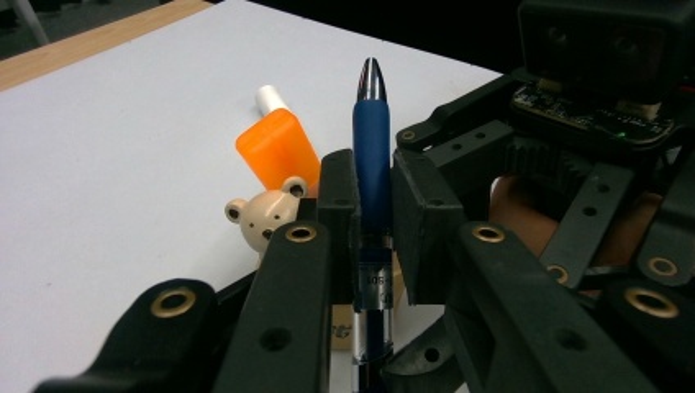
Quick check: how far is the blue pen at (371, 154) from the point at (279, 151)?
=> 5.4 cm.
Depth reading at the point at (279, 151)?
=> 13.9 cm.
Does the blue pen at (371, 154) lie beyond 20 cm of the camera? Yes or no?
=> No.
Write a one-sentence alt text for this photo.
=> A black robot gripper holds a blue pen upright above a white tabletop, with a bear figure and an orange and white object behind it.
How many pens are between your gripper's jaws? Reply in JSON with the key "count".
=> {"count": 1}
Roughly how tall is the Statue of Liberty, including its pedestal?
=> About 93 metres
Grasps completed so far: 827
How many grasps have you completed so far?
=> I have completed 827 grasps so far.
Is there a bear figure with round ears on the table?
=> Yes, there is a small tan bear figure on the table.
